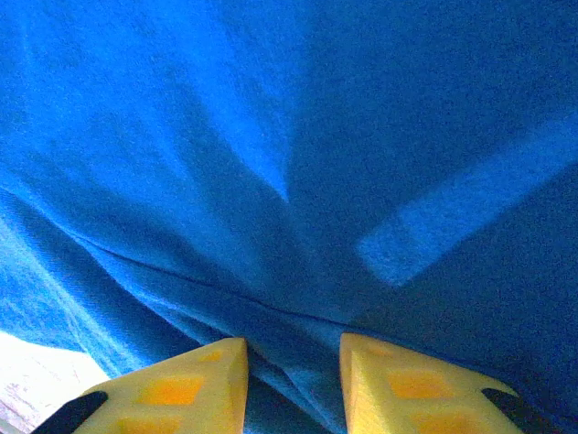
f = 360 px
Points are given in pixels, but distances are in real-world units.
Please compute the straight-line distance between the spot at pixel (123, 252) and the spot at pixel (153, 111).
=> ~49 millimeters
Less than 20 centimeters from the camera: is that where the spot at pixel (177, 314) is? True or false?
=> true
